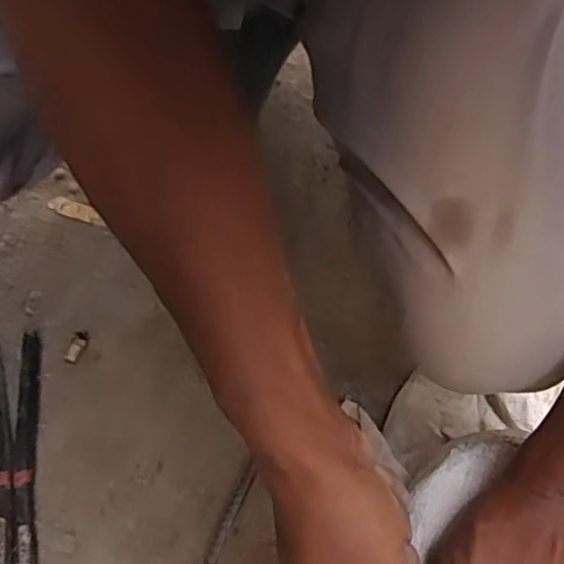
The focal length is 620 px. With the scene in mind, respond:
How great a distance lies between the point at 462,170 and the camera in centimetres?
28.6

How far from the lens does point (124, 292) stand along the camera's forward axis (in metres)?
0.571

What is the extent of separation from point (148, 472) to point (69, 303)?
17.2 centimetres

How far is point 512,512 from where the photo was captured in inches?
11.35

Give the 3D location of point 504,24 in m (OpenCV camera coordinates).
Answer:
(0.106, -0.119, 0.296)

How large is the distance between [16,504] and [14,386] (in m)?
0.094

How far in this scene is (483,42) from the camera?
29.8cm

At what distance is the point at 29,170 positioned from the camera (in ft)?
1.390

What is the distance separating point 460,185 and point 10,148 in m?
0.271

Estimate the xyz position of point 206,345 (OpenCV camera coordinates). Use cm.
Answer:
(-3.0, 2.7, 26.1)

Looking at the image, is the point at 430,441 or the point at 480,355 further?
the point at 430,441

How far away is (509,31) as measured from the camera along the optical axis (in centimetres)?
29.4

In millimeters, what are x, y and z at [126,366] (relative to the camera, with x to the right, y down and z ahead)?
(-129, 74, 539)

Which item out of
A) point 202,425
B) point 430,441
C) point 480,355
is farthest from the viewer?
point 202,425

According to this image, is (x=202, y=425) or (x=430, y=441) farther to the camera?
(x=202, y=425)

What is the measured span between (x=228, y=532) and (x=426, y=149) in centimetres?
32.1

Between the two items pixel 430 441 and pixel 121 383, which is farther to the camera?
pixel 121 383

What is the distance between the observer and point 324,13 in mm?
405

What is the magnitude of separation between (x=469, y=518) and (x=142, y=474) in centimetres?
28.3

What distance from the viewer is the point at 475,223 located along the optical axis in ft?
0.910

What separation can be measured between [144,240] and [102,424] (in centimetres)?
29.7

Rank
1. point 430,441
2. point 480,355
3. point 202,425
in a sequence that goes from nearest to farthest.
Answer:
1. point 480,355
2. point 430,441
3. point 202,425

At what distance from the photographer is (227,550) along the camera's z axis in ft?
1.505
